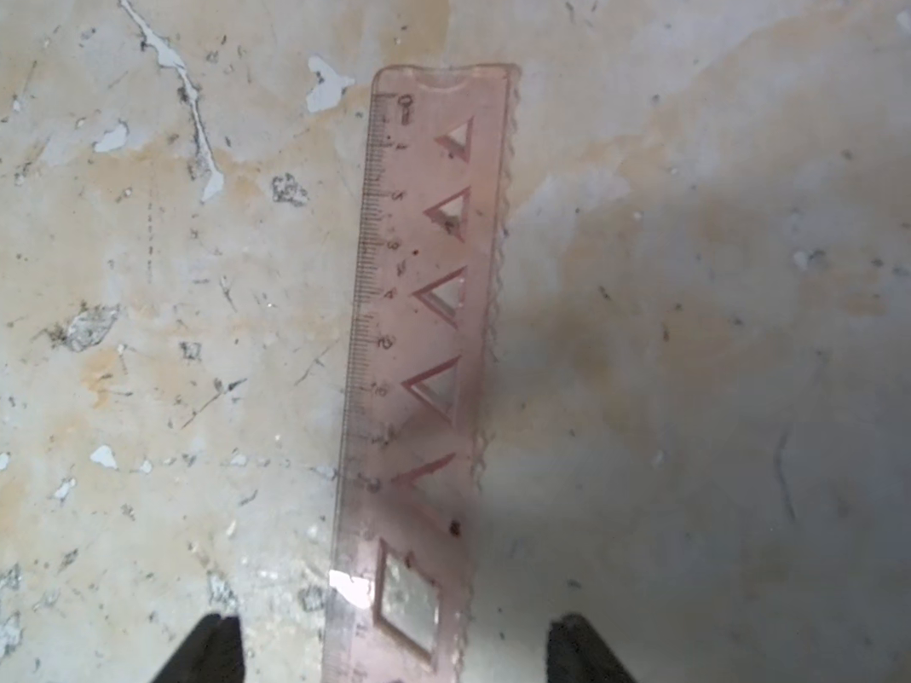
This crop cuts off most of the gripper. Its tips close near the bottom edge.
For the fingers to line up with the ruler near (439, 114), the hand should shift 1.2 cm to the right.
For the fingertips to be even with the ruler, the arm must advance 6.7 cm.
In gripper coordinates, the vertical delta from the gripper's pointing axis to the ruler is 7.0 cm up.
